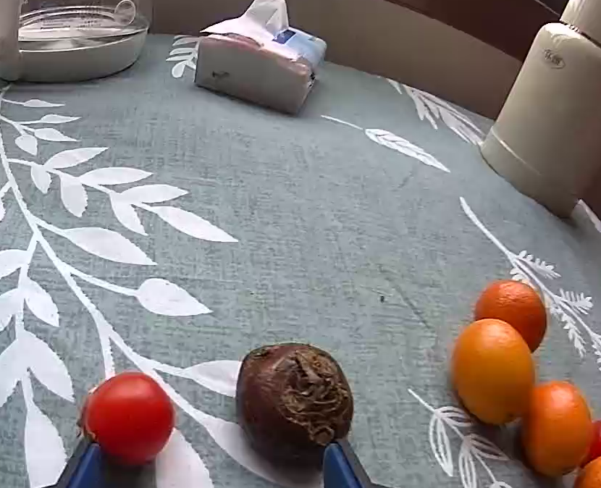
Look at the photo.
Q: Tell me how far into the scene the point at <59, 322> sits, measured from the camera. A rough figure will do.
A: I'd estimate 14 cm.
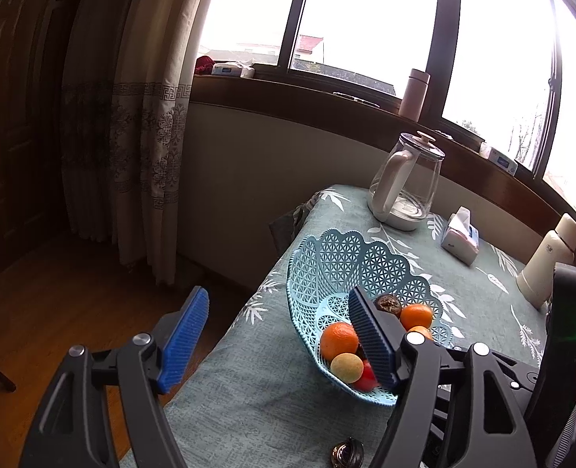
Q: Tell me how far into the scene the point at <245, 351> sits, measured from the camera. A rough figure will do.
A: I'd estimate 21 cm.
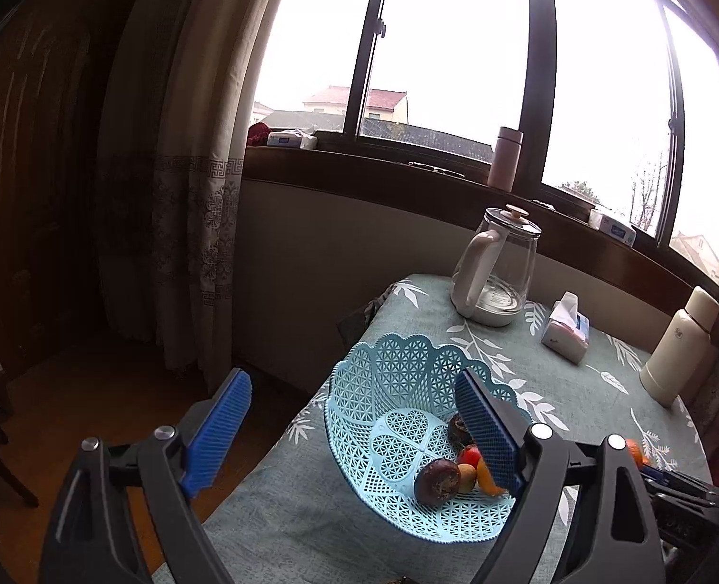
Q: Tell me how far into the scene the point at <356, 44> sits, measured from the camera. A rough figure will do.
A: I'd estimate 69 cm.
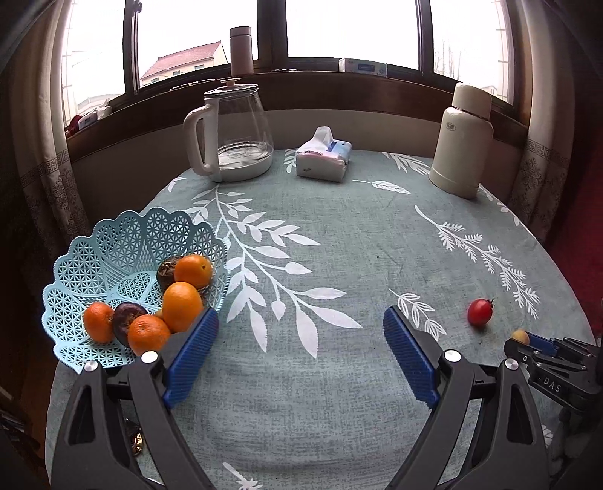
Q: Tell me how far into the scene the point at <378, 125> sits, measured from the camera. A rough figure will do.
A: I'd estimate 58 cm.
